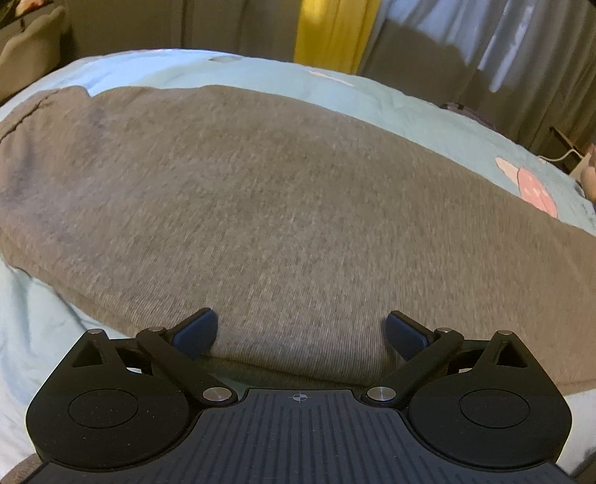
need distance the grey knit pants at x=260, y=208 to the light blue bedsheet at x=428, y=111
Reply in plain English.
Estimated: 371 mm.
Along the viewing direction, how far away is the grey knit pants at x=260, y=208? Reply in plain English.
Maybe 179 mm.
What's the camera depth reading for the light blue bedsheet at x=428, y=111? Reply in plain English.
Approximately 386 mm.
